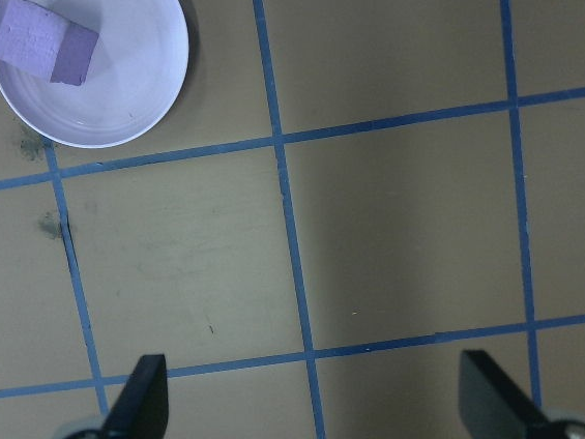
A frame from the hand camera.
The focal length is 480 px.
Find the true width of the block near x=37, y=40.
around 5.8 cm
